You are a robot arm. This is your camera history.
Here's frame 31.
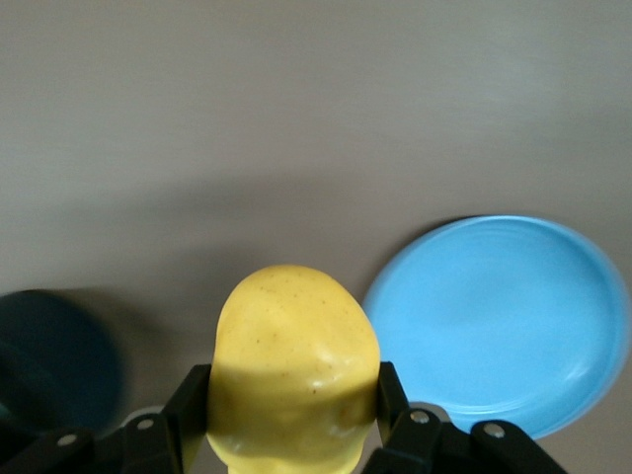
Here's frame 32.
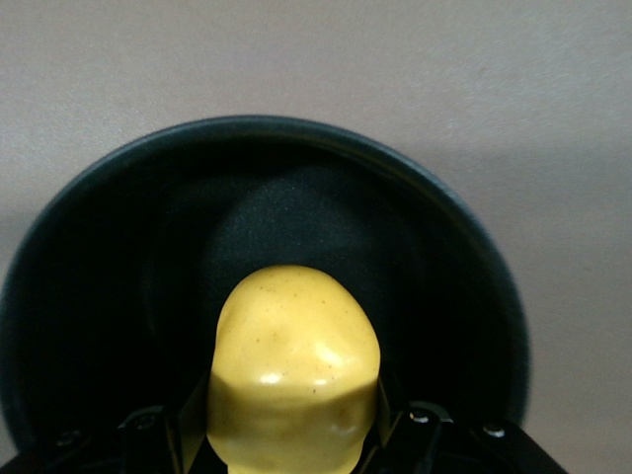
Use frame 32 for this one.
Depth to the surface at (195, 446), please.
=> about 133 millimeters
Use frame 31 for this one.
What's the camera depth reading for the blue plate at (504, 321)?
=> about 305 millimeters
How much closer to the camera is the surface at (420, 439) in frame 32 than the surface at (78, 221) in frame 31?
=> 218 millimeters
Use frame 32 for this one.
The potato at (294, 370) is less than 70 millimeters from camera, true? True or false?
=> false
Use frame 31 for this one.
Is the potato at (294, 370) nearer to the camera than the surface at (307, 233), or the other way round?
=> the potato at (294, 370)
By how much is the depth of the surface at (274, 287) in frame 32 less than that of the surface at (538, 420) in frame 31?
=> 173 millimeters
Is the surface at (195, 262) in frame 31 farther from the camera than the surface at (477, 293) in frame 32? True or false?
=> true
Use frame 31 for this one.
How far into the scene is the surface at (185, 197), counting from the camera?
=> about 307 millimeters
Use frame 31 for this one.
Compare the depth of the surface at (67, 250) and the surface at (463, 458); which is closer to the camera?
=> the surface at (463, 458)
